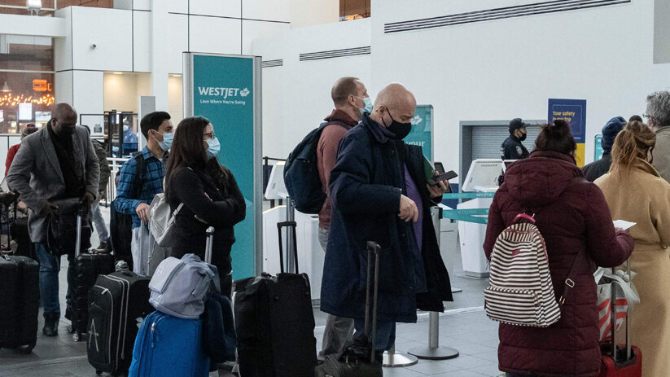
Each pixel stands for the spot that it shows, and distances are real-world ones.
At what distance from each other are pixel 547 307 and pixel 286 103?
18.5 metres

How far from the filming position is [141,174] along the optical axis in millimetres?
5986

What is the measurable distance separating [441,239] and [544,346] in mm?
5755

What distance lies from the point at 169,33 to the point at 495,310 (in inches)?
804

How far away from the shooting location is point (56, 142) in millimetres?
6613

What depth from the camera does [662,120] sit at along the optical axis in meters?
4.98

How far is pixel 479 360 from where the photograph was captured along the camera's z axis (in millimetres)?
6018

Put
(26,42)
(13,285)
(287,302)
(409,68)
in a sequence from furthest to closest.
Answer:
(26,42) → (409,68) → (13,285) → (287,302)

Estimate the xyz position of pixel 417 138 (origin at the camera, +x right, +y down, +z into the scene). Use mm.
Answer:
(930, -560, 10629)

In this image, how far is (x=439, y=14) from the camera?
15451 millimetres

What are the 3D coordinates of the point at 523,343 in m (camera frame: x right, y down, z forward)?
(0.71, 0.58, 3.50)

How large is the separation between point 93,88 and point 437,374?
18707 mm

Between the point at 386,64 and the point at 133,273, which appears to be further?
the point at 386,64

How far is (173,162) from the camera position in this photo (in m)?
5.00

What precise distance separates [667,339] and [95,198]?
4.21 m

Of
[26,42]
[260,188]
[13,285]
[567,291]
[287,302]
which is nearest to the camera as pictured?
[567,291]

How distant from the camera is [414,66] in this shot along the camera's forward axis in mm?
16105

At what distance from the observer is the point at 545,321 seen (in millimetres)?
3368

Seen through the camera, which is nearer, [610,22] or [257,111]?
[257,111]

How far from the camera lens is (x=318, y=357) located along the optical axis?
17.4ft

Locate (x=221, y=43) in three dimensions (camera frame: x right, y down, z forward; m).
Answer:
(-2.76, -3.54, 23.32)

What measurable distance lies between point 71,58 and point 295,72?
5.59 metres

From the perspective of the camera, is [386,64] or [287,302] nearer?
[287,302]
